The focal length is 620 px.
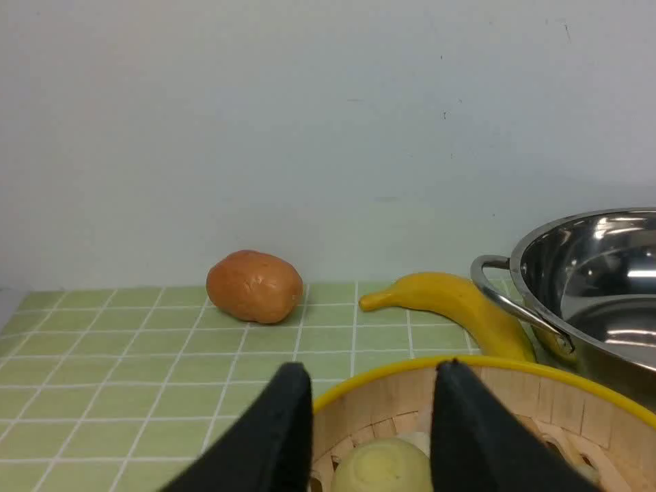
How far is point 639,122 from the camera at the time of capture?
54.5cm

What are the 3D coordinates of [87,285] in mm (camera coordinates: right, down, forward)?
(-250, 41, 658)

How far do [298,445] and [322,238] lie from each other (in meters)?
0.52

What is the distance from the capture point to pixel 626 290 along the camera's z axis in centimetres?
55.1

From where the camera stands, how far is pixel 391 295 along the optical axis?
56.8cm

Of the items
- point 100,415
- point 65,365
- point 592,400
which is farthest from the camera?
point 65,365

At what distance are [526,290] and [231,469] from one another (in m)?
0.39

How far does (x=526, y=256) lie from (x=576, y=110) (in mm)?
151

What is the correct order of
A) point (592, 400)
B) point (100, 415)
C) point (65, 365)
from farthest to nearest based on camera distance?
point (65, 365)
point (100, 415)
point (592, 400)

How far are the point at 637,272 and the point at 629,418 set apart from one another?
0.26 metres

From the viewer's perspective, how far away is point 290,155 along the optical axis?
58.0 cm

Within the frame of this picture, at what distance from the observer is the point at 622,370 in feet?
1.20

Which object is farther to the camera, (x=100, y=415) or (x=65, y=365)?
(x=65, y=365)

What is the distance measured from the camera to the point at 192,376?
50.0 cm

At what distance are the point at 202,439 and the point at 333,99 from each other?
1.004ft

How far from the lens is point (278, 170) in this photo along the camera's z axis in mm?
587

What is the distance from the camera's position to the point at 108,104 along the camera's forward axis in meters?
0.57

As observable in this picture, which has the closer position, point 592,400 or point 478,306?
point 592,400

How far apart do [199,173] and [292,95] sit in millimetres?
118

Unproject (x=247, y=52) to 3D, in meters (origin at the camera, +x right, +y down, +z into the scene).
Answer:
(-0.069, -0.167, 0.542)

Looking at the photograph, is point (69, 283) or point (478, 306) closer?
point (478, 306)

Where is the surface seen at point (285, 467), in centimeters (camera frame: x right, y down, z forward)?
(-0.6, 3.1, 8.6)

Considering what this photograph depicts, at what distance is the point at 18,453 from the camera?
16.93 inches
